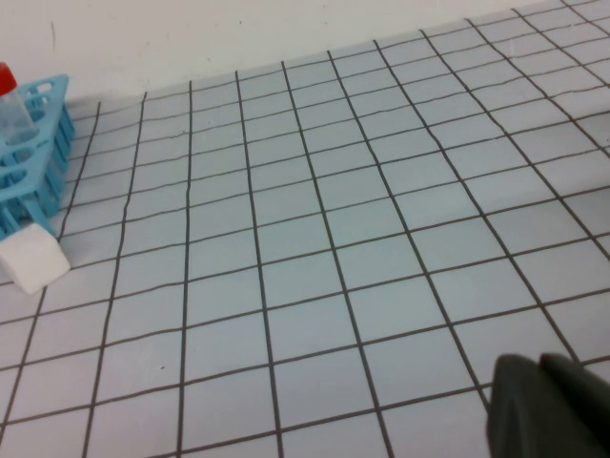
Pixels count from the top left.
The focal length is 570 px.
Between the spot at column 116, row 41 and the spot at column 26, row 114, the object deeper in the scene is the spot at column 116, row 41.
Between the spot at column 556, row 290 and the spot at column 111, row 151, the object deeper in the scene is the spot at column 111, row 151.
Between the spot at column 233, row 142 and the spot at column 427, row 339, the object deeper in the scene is the spot at column 233, row 142.
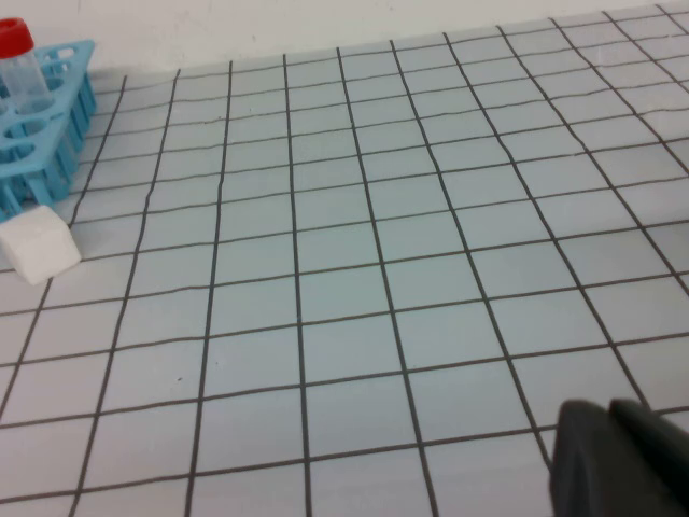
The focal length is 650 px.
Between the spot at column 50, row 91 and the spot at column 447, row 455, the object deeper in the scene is the spot at column 50, row 91.
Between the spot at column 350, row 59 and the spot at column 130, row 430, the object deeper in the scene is the spot at column 350, row 59.
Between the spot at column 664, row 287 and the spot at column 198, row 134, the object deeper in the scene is the spot at column 198, row 134.
